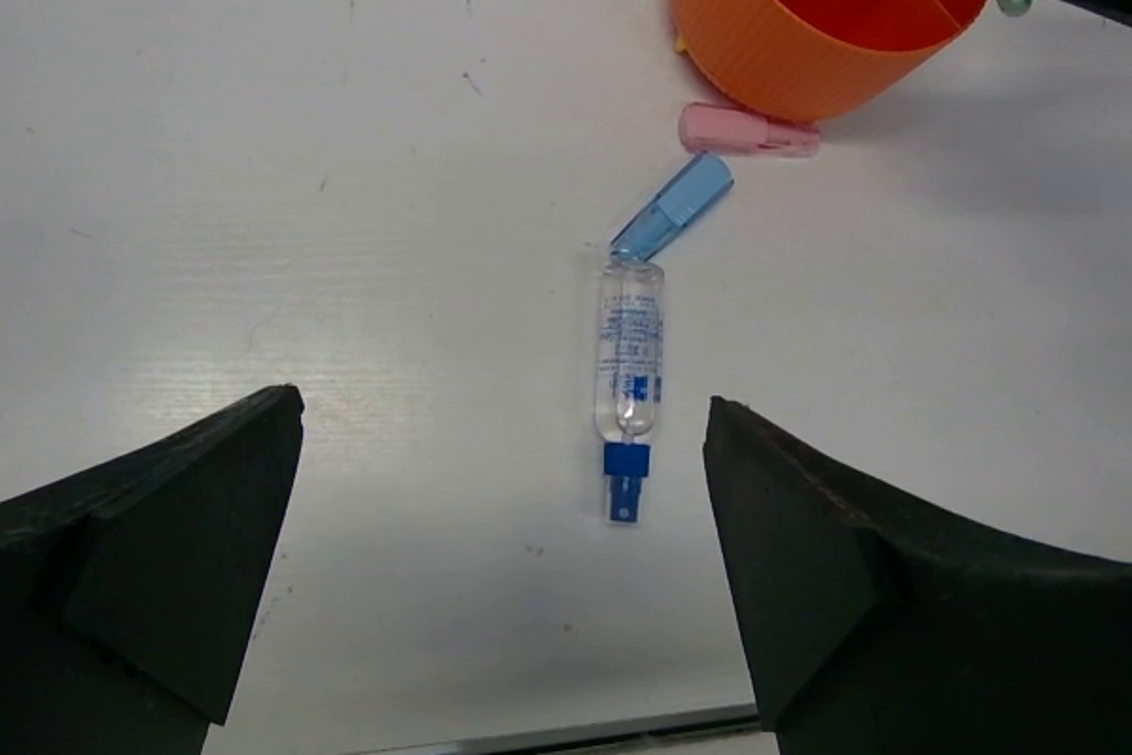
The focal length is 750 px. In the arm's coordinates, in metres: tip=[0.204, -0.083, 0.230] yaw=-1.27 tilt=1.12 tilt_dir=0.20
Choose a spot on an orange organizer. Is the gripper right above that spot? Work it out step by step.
Orange organizer: at (854, 2)
Spot straight below the gripper: (422, 460)
Offset right in the image ≈ 0.205 m
Offset up in the image ≈ 0.231 m
Image right, in the arm's axes = (cos(yaw), sin(yaw)) = (cos(-1.27), sin(-1.27)) = (0.296, -0.955)
Image up, in the arm's axes = (-sin(yaw), cos(yaw)) = (0.955, 0.296)
Move = offset right * image right + offset up * image up = 0.205 * (0.296, -0.955) + 0.231 * (0.955, 0.296) = (0.281, -0.127) m
Target = tip + move = (0.204, -0.083) + (0.281, -0.127) = (0.485, -0.210) m
Length of the move = sqrt(0.281^2 + (-0.127)^2) = 0.308 m
Lined up (within 0.02 m)? 0.308 >= 0.02, so no
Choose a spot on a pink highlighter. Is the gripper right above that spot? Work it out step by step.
Pink highlighter: at (710, 129)
Spot straight below the gripper: (422, 460)
Offset right in the image ≈ 0.151 m
Offset up in the image ≈ 0.183 m
Image right, in the arm's axes = (cos(yaw), sin(yaw)) = (cos(-1.27), sin(-1.27)) = (0.296, -0.955)
Image up, in the arm's axes = (-sin(yaw), cos(yaw)) = (0.955, 0.296)
Move = offset right * image right + offset up * image up = 0.151 * (0.296, -0.955) + 0.183 * (0.955, 0.296) = (0.219, -0.090) m
Target = tip + move = (0.204, -0.083) + (0.219, -0.090) = (0.423, -0.173) m
Length of the move = sqrt(0.219^2 + (-0.090)^2) = 0.237 m
Lined up (within 0.02 m)? 0.237 >= 0.02, so no
